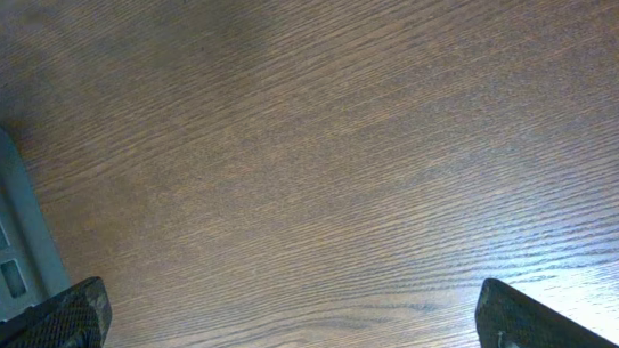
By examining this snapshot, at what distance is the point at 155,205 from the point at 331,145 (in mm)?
147

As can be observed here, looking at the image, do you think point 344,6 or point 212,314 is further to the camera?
point 212,314

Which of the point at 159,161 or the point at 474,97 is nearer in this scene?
the point at 474,97

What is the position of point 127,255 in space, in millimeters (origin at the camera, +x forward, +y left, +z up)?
(297, 149, -66)

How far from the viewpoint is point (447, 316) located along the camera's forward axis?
25.7cm

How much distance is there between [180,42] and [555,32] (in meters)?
0.251

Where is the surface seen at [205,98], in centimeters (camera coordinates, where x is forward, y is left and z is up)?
(27.1, 7.7, 5.6)

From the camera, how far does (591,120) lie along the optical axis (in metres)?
0.228

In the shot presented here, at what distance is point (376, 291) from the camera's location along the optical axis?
0.264 meters

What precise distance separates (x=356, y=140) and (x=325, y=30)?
7.9 cm

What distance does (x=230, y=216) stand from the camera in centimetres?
27.7

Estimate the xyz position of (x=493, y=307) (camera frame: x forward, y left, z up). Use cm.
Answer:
(9.1, -4.4, -3.2)

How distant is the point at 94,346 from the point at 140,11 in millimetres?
261

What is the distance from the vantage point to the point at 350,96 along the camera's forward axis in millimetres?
252

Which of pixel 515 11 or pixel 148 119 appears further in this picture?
pixel 148 119

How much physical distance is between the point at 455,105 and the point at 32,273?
337 mm

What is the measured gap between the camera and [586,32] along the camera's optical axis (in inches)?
8.80

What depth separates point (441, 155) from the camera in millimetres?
246

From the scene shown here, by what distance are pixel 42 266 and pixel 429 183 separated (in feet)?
1.002

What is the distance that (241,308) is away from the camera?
0.932ft

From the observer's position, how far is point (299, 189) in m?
0.266
